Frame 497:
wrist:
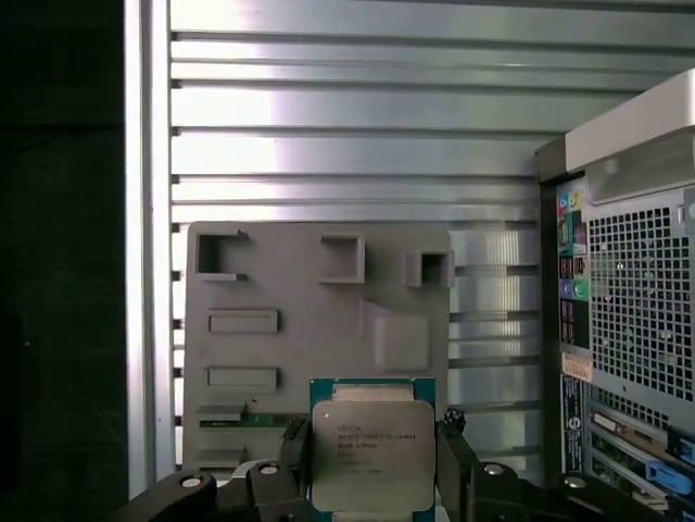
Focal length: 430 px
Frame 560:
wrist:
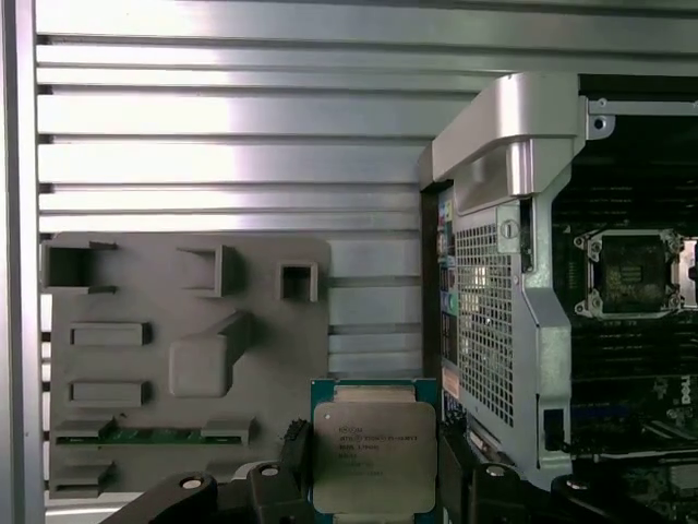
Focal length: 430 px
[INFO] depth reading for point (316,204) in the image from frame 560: 36.1 cm.
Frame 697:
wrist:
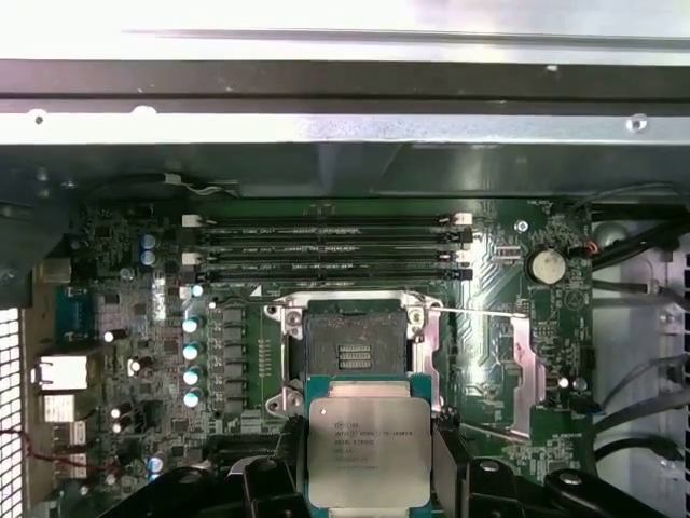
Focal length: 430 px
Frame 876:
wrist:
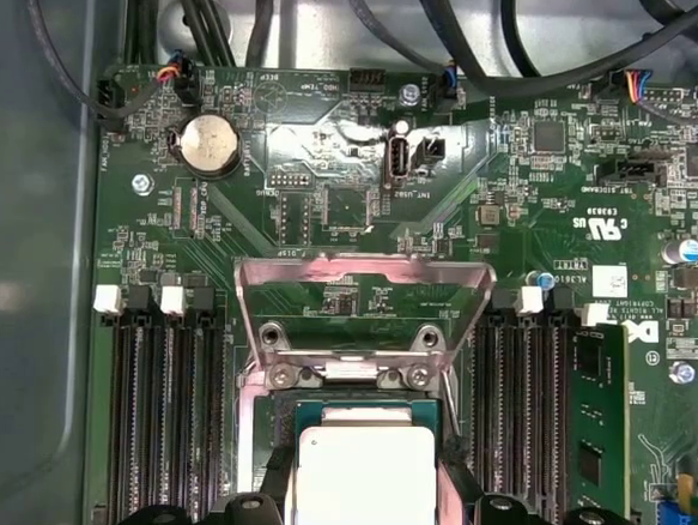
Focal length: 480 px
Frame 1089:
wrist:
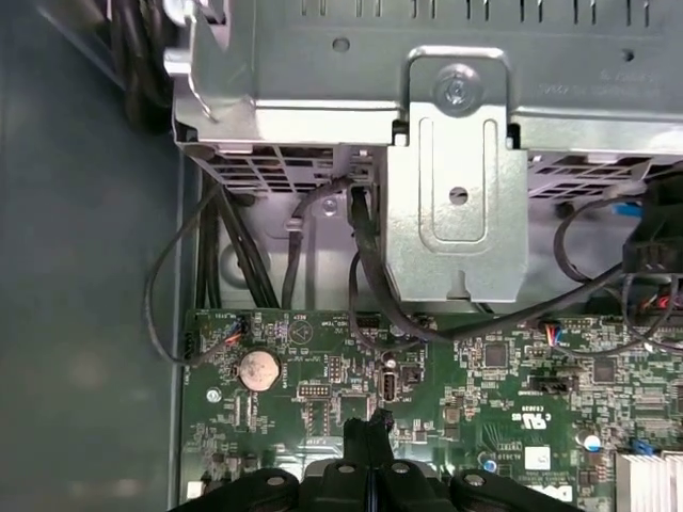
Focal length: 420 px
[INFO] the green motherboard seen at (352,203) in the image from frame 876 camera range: 17.1 cm.
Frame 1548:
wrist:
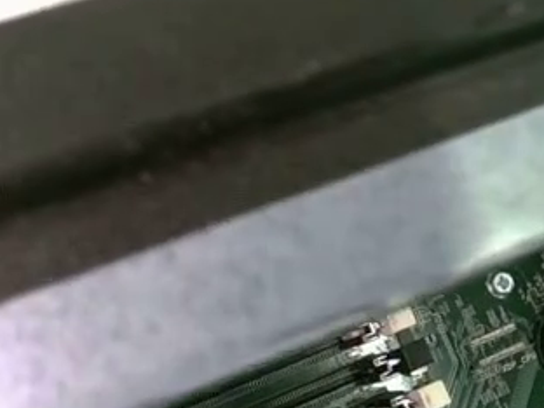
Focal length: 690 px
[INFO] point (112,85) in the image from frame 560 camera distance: 34.8 cm.
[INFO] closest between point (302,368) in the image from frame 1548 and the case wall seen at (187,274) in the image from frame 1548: The case wall seen at (187,274) in the image from frame 1548.
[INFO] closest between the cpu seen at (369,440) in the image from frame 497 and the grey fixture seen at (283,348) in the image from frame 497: The cpu.
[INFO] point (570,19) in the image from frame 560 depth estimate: 37.7 cm.
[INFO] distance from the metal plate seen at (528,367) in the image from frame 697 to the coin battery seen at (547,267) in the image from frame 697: 7.5 cm.
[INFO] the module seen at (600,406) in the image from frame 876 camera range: 14.9 cm.
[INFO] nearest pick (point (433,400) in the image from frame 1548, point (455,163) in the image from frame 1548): Point (455,163) in the image from frame 1548.
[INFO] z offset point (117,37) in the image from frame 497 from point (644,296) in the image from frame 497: 87.1 cm.
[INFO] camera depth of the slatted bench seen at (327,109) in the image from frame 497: 36.4 cm.
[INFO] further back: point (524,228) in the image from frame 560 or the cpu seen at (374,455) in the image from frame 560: Point (524,228) in the image from frame 560.
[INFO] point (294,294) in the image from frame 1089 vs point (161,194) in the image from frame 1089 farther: Point (294,294) in the image from frame 1089.
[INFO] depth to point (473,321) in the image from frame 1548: 19.7 cm.
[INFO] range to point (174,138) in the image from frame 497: 35.4 cm.
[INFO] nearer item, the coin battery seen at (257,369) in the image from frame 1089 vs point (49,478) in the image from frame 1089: Point (49,478) in the image from frame 1089.
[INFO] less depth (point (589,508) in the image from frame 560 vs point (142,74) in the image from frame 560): Point (589,508) in the image from frame 560.
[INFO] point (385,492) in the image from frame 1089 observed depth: 10.3 cm.
